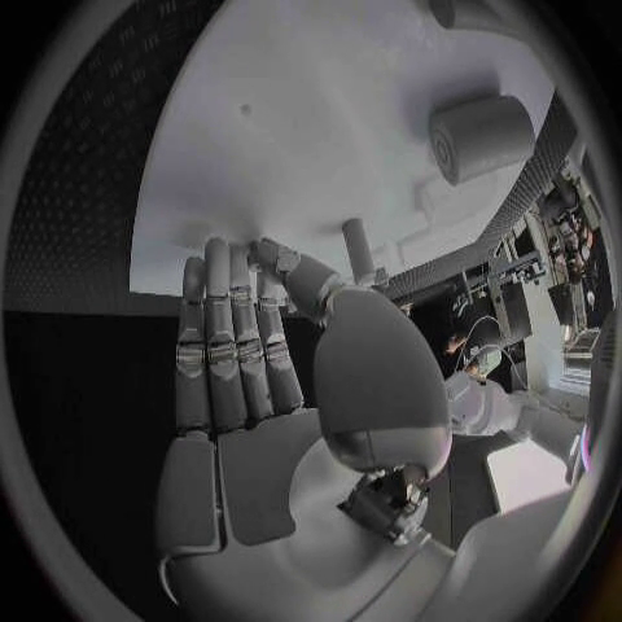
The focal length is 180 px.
<question>distance from the small peg at 359,248 to point 373,185, in m?</question>
<answer>0.038m.</answer>
<question>Give me the depth of the small peg at 359,248. In m, please.</question>
<answer>0.116m.</answer>
<question>the camera and point 206,200 less than 0.2m apart? True or false?</question>
<answer>True.</answer>
<question>Which is at a greater distance from the camera, point 373,185 or point 353,149?</question>
<answer>Point 373,185.</answer>
<question>From the camera, how far is point 391,213, in m?</question>
<answer>0.138m.</answer>
<question>For point 403,178 and point 331,253, whose distance to the camera is larger?</question>
<answer>Point 331,253.</answer>
<question>Give me the range from the camera to point 224,189. In m, please.</question>
<answer>0.078m.</answer>
<question>what's the real distance point 331,253 to point 403,178
In m, please.</question>
<answer>0.096m.</answer>
